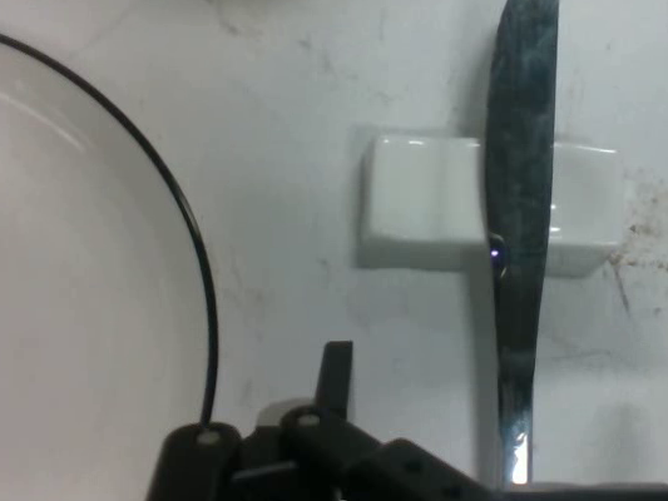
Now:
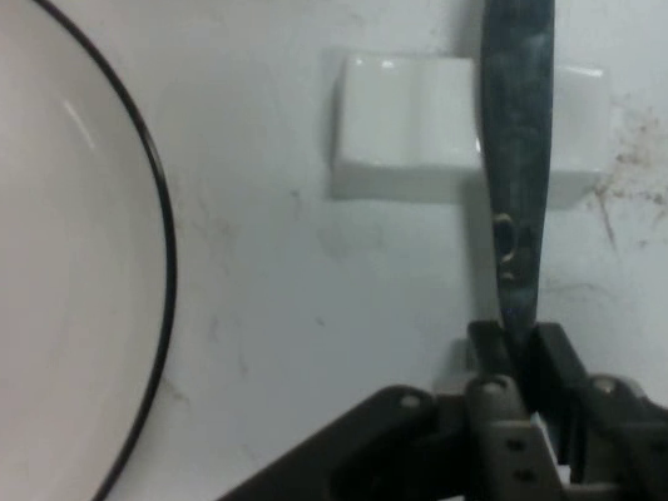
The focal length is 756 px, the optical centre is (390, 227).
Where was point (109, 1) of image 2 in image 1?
[149, 82]
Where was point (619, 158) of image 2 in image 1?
[632, 228]
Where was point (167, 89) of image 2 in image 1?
[204, 164]
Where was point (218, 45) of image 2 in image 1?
[252, 122]
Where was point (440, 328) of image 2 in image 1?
[463, 393]
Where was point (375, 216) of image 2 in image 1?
[400, 284]
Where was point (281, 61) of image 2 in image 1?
[311, 137]
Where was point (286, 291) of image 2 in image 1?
[316, 357]
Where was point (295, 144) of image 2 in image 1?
[324, 216]
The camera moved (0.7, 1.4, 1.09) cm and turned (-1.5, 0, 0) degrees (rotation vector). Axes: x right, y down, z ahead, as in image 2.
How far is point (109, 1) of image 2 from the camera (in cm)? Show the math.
Match in image 1: (149, 82)
Lens distortion: small
Without the rotation = (149, 82) rotated by (1.5, 0, 0) degrees = (148, 61)
Disparity in y = 61 - 1 = 60 px
Pixels from centre = 61 - 227 = -166 px
Depth = (focal length * move down - pixels from centre * move ahead) / disparity = (756 * 1.4 - (-166) * 1.09) / 60 = (1058.4 - (-180.94)) / 60 = 1239.34 / 60 = 20.7 cm
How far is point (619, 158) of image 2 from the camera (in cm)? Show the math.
Match in image 1: (632, 228)
Lens distortion: small
Without the rotation = (632, 228) rotated by (1.5, 0, 0) degrees = (632, 208)
Disparity in y = 208 - 158 = 50 px
Pixels from centre = 208 - 227 = -19 px
Depth = (focal length * move down - pixels from centre * move ahead) / disparity = (756 * 1.4 - (-19) * 1.09) / 50 = (1058.4 - (-20.71)) / 50 = 1079.11 / 50 = 21.6 cm
